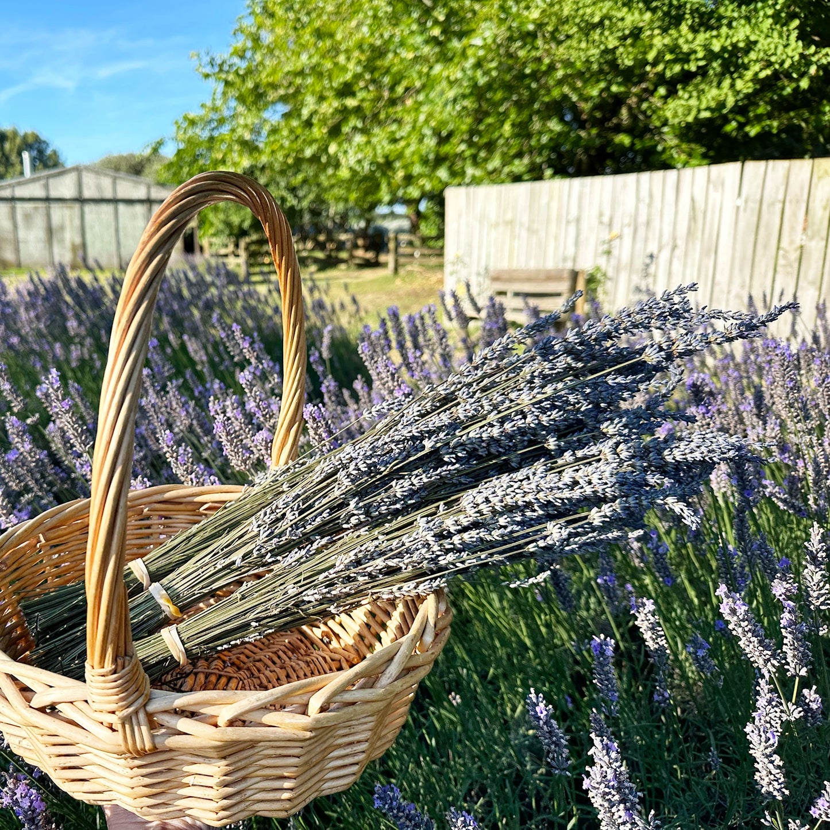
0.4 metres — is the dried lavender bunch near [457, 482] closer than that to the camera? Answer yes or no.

no

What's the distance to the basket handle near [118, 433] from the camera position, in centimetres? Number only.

55.7

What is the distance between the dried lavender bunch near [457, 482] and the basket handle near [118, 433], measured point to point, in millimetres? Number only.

191

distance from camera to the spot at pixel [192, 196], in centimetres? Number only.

59.4

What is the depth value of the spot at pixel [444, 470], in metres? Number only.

0.600

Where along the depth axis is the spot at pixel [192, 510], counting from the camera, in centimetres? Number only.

81.2

